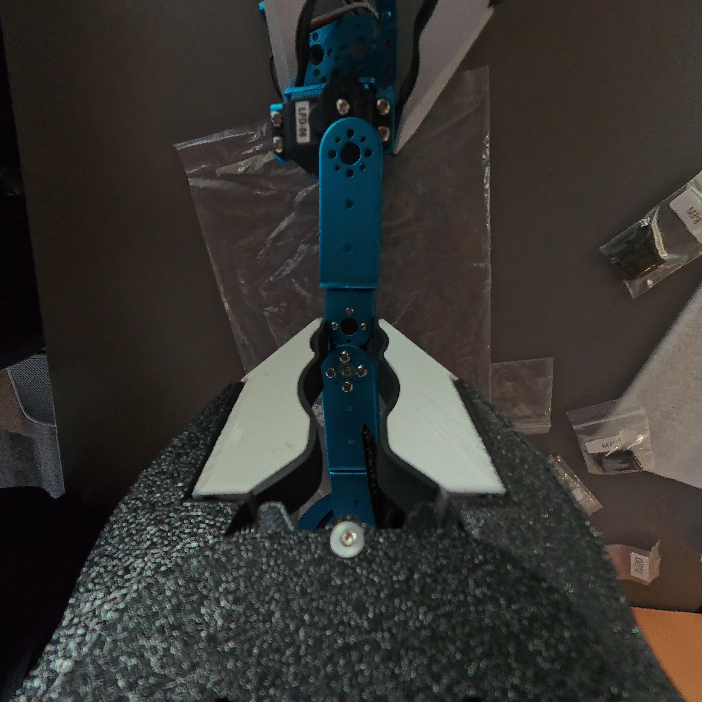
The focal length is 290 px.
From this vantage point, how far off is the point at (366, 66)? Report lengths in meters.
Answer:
The point at (366, 66) lies at roughly 0.143 meters from the camera.
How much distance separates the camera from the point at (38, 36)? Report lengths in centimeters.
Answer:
The point at (38, 36) appears at a camera distance of 16.9 centimeters.
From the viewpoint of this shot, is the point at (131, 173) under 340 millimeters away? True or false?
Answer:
true
